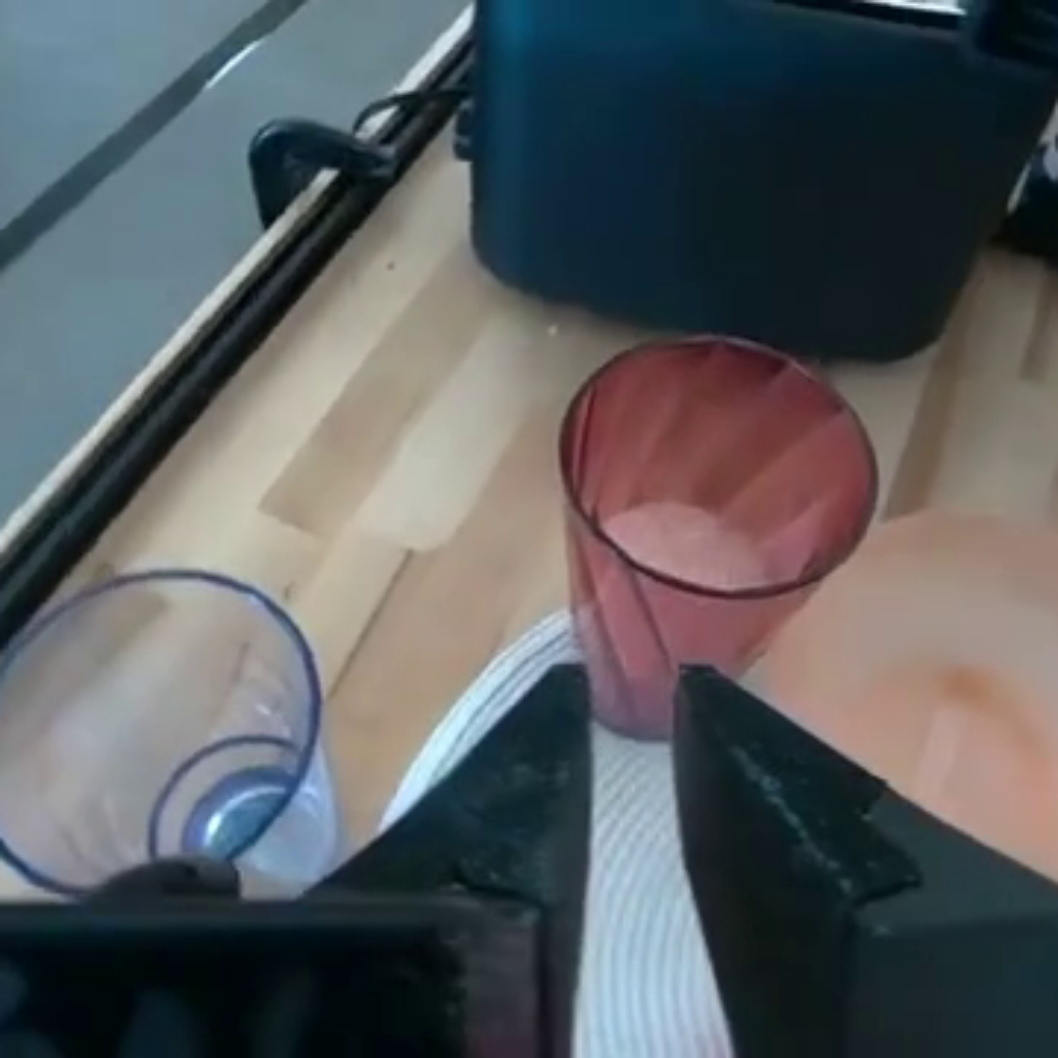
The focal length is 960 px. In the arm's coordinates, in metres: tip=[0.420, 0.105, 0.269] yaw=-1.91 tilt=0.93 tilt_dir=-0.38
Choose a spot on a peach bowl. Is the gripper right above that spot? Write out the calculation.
Peach bowl: at (985, 659)
Where the gripper would land: (540, 1017)
Offset right in the image ~ 0.192 m
Offset up in the image ~ 0.137 m
Image right, in the arm's axes = (cos(yaw), sin(yaw)) = (cos(-1.91), sin(-1.91)) = (-0.333, -0.943)
Image up, in the arm's axes = (-sin(yaw), cos(yaw)) = (0.943, -0.333)
Move = offset right * image right + offset up * image up = 0.192 * (-0.333, -0.943) + 0.137 * (0.943, -0.333) = (0.065, -0.227) m
New position = tip + move = (0.420, 0.105) + (0.065, -0.227) = (0.485, -0.122) m
Distance to move = sqrt(0.065**2 + (-0.227)**2) = 0.236 m
Lined up (within 0.02 m)? 0.236 >= 0.02, so no
